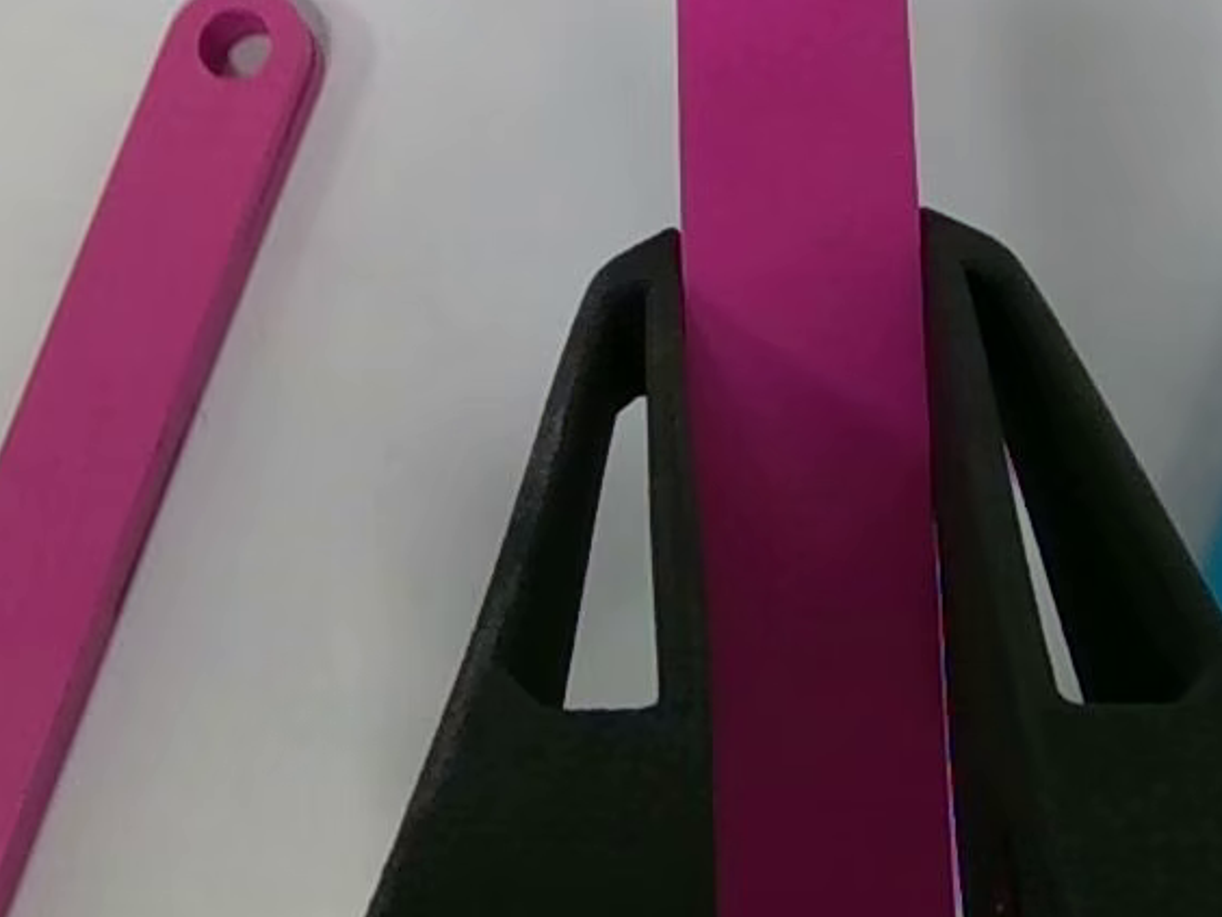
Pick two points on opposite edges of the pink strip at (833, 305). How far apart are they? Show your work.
Actual size ≈ 2.0 cm
Edge pixels: (686, 314), (924, 300)
Size in pixels = √((924 - 686)² + (314 - 300)²) = 238 px
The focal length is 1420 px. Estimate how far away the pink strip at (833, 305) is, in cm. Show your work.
Distance from the camera = focal length × actual size / size in pixels = 1420 × 2.0 / 238 = 11.9 cm
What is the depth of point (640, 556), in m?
0.163
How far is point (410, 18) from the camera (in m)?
0.179
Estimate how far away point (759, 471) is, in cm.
11.6
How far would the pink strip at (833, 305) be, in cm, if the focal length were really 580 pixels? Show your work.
Distance from the camera = focal length × actual size / size in pixels = 580 × 2.0 / 238 = 4.9 cm
